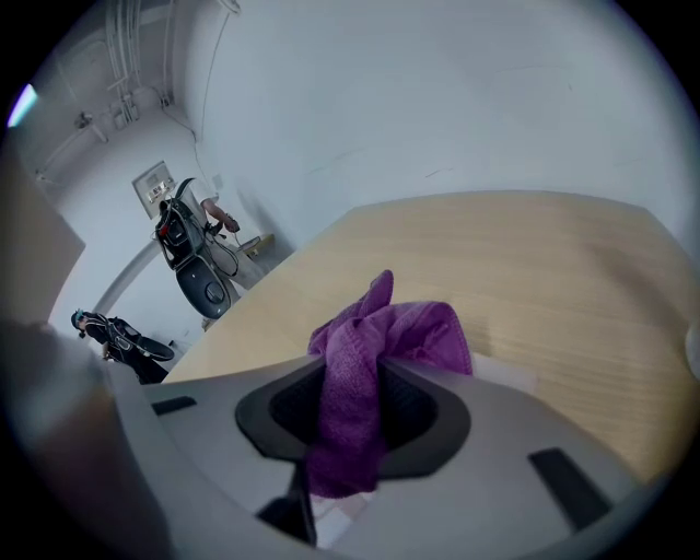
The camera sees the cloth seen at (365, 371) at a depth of 0.086 m.
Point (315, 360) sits 0.091 m from the camera.
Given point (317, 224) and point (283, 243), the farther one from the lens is point (283, 243).
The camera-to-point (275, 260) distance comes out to 1.843 m.
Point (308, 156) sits 0.638 m from the camera.
